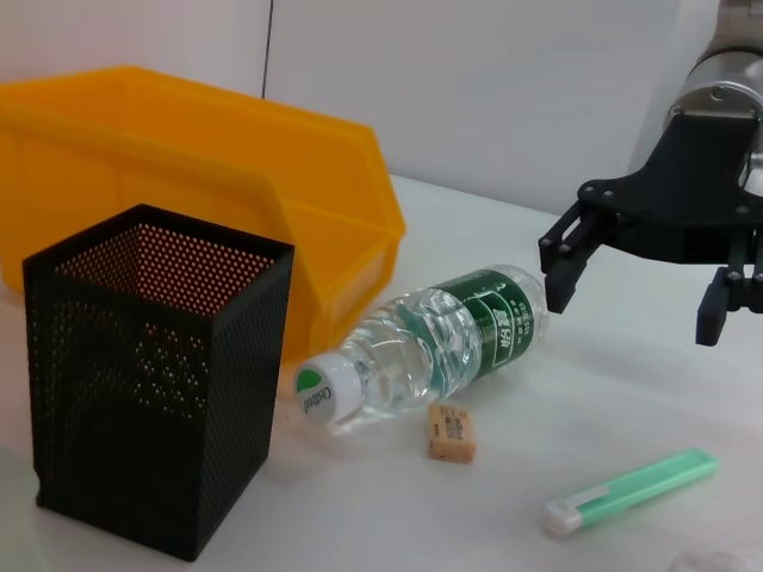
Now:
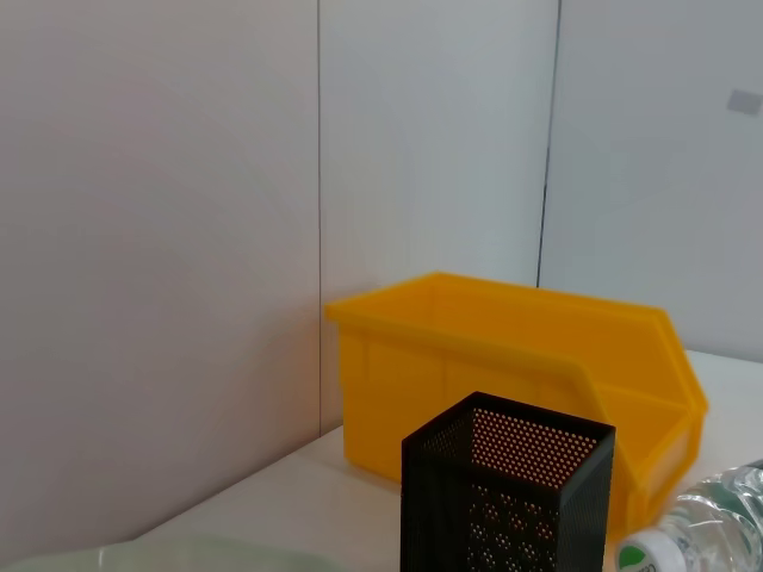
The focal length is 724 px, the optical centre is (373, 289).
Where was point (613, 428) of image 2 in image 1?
[292, 247]
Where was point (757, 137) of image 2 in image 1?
out of view
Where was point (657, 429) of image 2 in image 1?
[356, 252]
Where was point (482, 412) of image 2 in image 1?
[149, 229]
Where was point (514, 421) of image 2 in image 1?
[186, 239]
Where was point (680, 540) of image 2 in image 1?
[358, 362]
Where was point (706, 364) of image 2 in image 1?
[417, 191]
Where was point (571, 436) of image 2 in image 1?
[248, 256]
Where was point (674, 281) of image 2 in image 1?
[396, 106]
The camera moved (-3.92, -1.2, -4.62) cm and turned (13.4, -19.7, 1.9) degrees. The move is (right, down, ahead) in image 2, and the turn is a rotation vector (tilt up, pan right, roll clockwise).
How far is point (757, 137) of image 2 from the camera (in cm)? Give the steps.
Same point in image 1: out of view, so can't triangulate
Depth by eye ≈ 73.0 cm
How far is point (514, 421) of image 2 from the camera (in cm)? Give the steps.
Same point in image 1: (186, 239)
Lens distortion: small
Corrected for the turn = (186, 239) rotated by (-13.4, 19.7, -1.9) degrees = (441, 412)
Shift in x = 441 − 514 = -73 px
Pixels from centre = 441 − 373 = 68 px
Depth = (focal length × move right − pixels from centre × move ahead) ÷ shift = (724 × (-3.92) − 68 × (-4.62)) ÷ (-73) = (-2838.08 − (-314.16)) ÷ (-73) = -2523.92 ÷ (-73) = 34.6 cm
